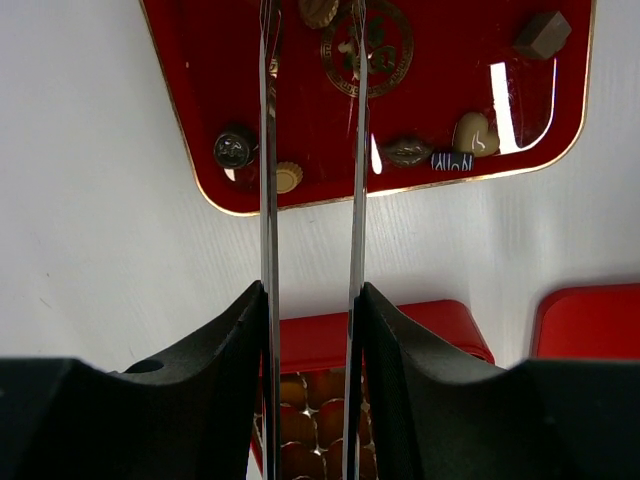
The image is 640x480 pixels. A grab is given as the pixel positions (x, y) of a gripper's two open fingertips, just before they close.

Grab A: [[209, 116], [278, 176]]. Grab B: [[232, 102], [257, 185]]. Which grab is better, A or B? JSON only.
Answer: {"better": "B", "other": "blocked"}

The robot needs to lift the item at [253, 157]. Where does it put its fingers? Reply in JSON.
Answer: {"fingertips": [[234, 175], [235, 113]]}

